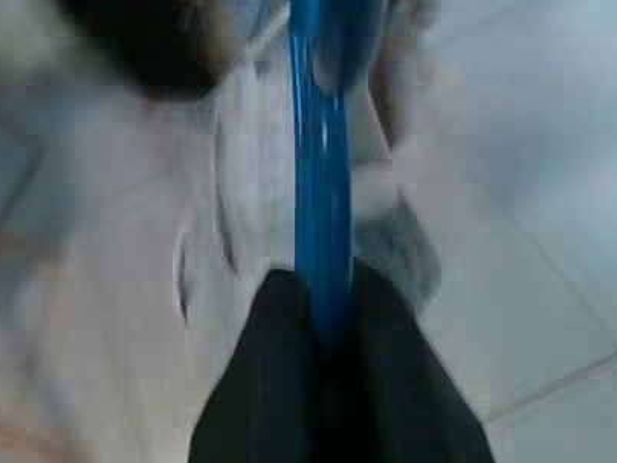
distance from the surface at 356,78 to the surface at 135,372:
31.5 inches
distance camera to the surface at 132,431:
31.1 inches
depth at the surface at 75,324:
34.2 inches
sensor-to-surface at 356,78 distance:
3.4 inches
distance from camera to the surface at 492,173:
34.7 inches
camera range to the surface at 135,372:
32.3 inches
